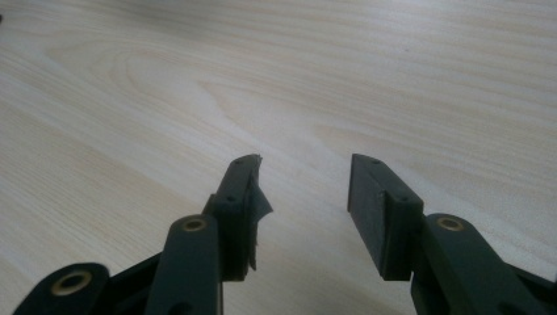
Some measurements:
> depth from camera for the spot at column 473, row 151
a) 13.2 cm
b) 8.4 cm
a) 13.2 cm
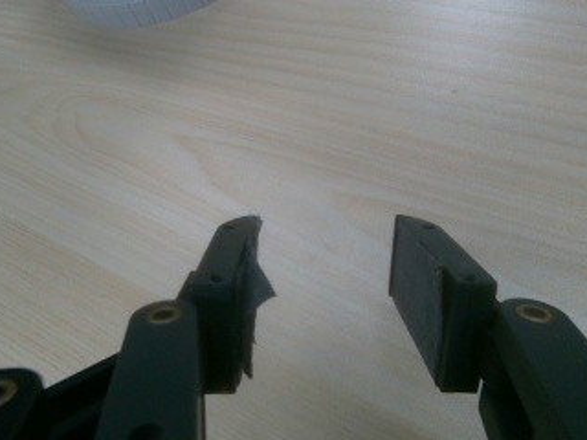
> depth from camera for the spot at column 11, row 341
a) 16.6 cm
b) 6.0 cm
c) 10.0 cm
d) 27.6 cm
a) 16.6 cm
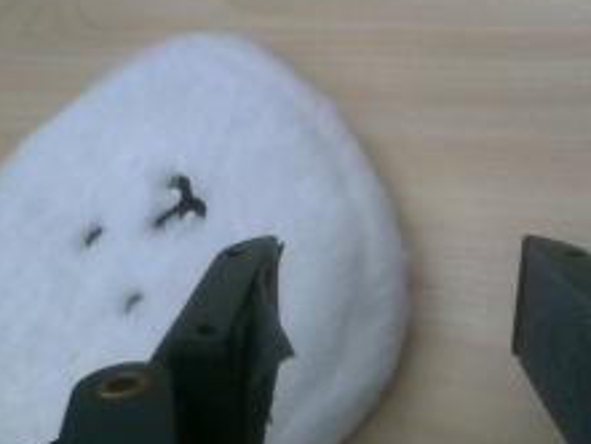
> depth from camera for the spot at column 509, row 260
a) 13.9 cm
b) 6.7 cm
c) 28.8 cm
a) 13.9 cm
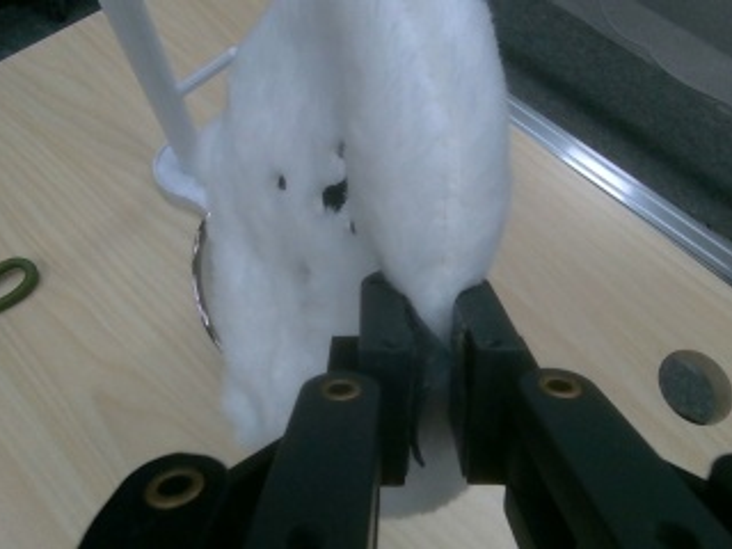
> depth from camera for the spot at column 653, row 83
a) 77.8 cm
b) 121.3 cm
b) 121.3 cm
